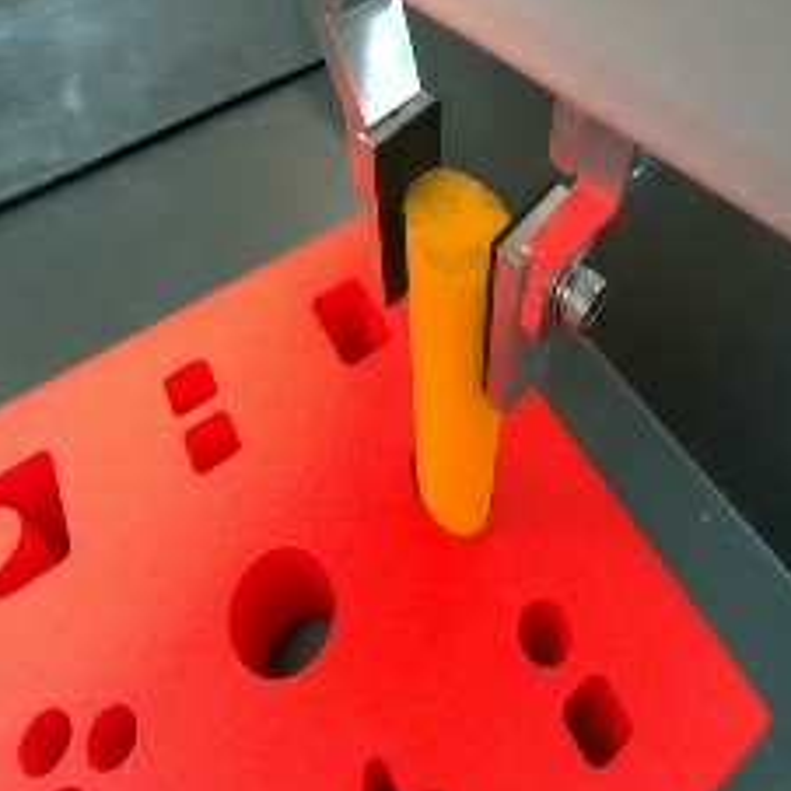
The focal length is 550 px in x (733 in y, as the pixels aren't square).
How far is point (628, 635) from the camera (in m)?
0.180
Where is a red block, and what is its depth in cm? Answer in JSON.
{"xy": [537, 698], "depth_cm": 17.1}
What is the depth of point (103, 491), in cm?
20.0
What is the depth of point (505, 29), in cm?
7.5
